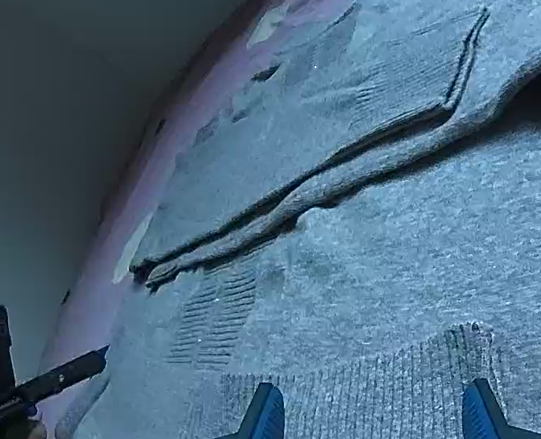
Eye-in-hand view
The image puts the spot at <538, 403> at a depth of 3.9 inches.
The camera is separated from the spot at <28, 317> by 41.0 inches.
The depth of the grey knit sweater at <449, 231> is 6.2 inches.
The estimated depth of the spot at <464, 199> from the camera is 6.2 inches.
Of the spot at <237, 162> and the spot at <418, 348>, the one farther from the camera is the spot at <237, 162>.
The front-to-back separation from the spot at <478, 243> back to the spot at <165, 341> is 7.2 inches.
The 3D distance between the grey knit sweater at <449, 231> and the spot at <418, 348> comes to 1.7 inches.
